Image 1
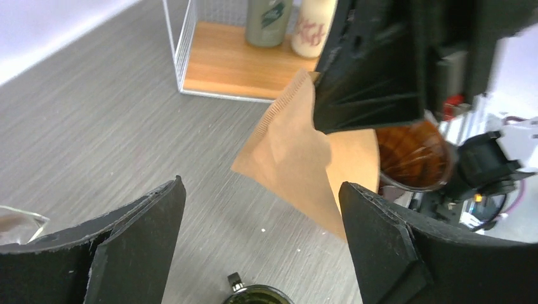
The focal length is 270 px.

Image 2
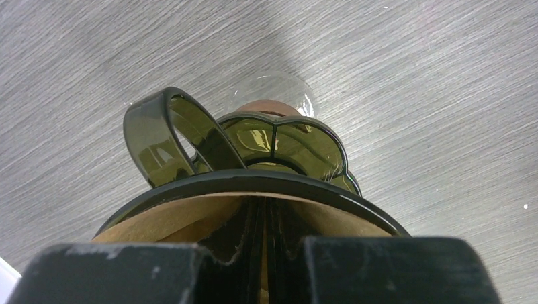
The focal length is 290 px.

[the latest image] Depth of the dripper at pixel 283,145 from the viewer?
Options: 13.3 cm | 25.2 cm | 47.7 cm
13.3 cm
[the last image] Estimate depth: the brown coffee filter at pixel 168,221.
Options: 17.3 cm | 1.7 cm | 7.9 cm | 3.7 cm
7.9 cm
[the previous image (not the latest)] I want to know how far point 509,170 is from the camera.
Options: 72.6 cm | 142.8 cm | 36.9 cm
36.9 cm
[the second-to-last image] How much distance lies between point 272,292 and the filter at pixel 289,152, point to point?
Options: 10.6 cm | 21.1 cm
21.1 cm
